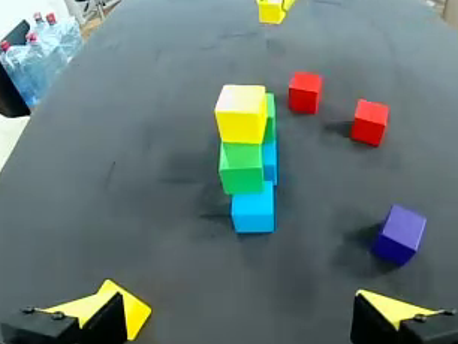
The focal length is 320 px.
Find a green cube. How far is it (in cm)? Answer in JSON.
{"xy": [241, 159], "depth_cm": 21.8}
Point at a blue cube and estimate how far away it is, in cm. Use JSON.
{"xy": [250, 210], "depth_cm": 22.8}
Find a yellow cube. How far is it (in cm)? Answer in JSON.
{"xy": [241, 105], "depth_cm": 20.8}
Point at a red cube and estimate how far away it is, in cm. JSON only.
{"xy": [370, 120], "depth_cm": 27.0}
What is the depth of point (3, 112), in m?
1.519
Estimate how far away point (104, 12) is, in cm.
243.0
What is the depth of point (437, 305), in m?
0.192
